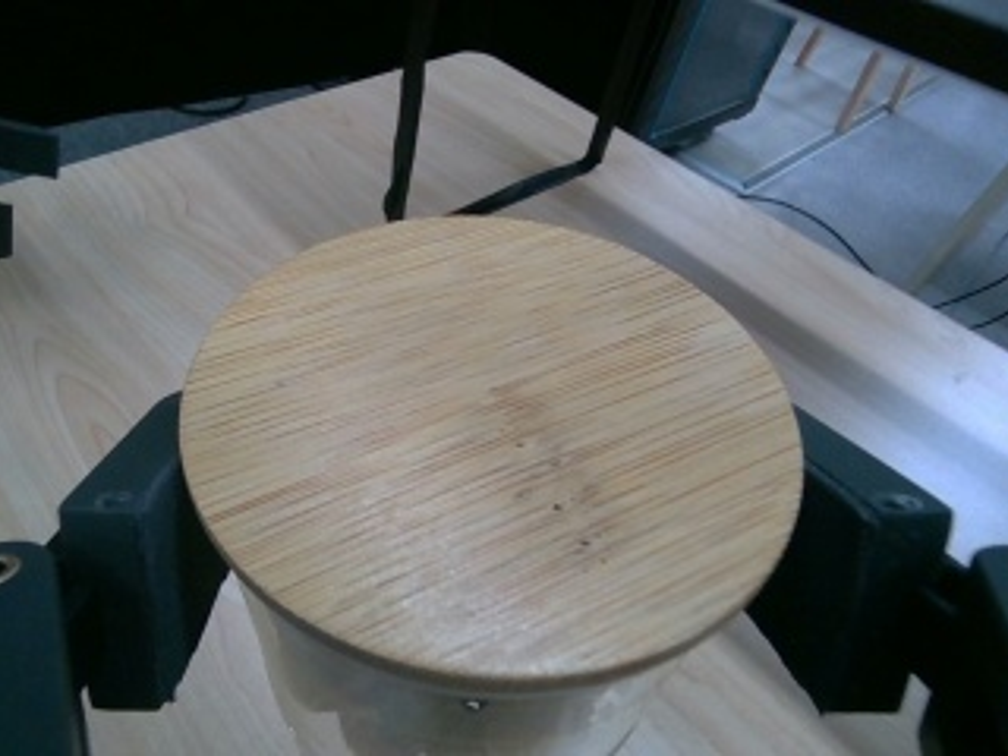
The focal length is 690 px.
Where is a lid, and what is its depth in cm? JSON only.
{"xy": [492, 439], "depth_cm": 7.2}
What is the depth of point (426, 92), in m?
0.544
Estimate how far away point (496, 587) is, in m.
0.061
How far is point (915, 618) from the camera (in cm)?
7.0
